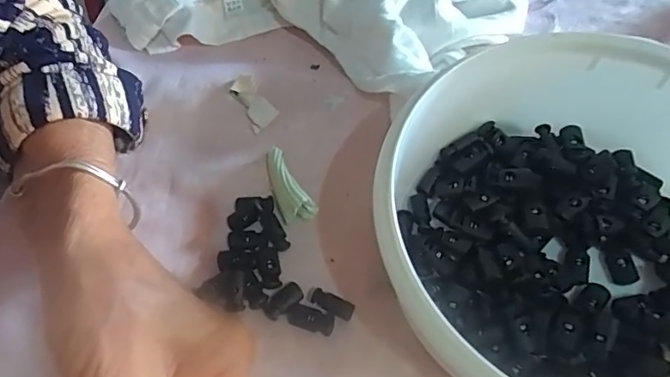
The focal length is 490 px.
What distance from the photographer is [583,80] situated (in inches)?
9.65

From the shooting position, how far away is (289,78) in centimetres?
30.7

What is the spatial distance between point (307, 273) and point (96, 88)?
144 mm

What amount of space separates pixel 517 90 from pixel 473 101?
22mm

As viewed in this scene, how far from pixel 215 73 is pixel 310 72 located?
0.06 m

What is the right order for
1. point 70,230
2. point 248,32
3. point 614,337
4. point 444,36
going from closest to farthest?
point 70,230
point 614,337
point 444,36
point 248,32

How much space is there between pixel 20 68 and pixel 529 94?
25.8cm

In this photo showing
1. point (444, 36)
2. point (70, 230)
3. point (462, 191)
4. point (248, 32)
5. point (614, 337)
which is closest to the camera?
point (70, 230)

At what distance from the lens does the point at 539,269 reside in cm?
24.0

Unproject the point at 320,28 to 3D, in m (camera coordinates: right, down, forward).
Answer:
(-0.010, -0.105, 0.324)

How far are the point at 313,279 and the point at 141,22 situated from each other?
212 millimetres

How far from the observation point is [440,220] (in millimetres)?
262

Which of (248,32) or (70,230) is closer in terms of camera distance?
(70,230)

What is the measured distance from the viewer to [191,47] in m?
0.33

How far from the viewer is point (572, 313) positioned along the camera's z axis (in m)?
0.23

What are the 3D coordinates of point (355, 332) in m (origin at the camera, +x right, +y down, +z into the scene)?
(0.009, 0.069, 0.238)

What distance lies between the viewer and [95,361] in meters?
0.16

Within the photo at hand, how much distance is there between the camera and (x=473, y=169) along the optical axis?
259 millimetres

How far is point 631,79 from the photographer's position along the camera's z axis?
0.775 ft

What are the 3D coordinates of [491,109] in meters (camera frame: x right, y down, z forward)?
(0.079, -0.040, 0.261)

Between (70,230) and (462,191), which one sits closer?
(70,230)

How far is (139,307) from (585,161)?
0.22 meters

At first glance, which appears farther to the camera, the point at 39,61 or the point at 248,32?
the point at 248,32
